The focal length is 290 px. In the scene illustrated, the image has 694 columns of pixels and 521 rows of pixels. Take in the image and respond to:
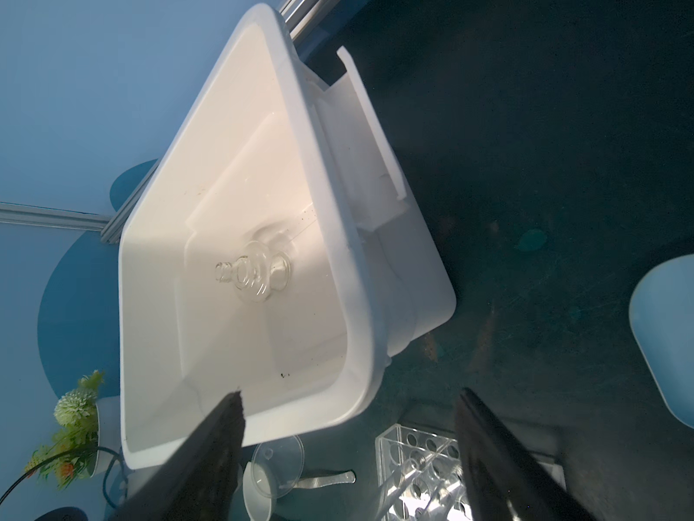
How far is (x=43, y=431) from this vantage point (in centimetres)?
64.2

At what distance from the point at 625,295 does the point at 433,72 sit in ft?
0.762

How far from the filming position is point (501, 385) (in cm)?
23.9

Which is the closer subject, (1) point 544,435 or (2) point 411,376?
(1) point 544,435

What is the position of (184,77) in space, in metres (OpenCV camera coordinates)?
(-0.236, -0.250, 0.401)

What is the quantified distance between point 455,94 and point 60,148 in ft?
2.172

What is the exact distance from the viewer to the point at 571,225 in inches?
8.31

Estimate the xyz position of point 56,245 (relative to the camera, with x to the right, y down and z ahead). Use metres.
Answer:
(-0.715, -0.036, 0.703)

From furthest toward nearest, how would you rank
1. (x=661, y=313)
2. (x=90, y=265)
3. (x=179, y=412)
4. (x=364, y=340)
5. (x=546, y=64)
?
(x=90, y=265)
(x=179, y=412)
(x=546, y=64)
(x=661, y=313)
(x=364, y=340)

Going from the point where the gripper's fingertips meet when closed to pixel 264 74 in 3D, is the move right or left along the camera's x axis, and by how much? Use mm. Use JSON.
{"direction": "left", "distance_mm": 63}

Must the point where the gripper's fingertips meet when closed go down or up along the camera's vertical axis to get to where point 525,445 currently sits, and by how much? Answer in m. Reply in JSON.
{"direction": "down", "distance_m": 0.084}

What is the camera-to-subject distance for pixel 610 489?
0.655 feet

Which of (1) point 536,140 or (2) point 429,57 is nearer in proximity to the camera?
(1) point 536,140

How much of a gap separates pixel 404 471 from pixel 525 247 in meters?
0.197

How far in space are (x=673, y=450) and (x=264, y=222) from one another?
406 mm

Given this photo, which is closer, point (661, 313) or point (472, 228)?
point (661, 313)

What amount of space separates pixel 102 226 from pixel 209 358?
675mm

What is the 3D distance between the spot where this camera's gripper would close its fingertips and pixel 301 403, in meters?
0.047

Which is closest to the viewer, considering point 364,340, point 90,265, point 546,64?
point 364,340

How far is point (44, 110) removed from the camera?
0.422 metres

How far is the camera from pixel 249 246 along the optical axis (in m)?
0.427

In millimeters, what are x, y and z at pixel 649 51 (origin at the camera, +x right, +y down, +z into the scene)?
(199, -129, 185)

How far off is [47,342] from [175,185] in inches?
25.95

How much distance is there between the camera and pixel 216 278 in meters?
0.378

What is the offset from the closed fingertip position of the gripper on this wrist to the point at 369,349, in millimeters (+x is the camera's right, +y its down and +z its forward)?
(11, -12, 17)

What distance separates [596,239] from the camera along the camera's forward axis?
0.203m

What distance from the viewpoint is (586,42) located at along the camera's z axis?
20.4 centimetres
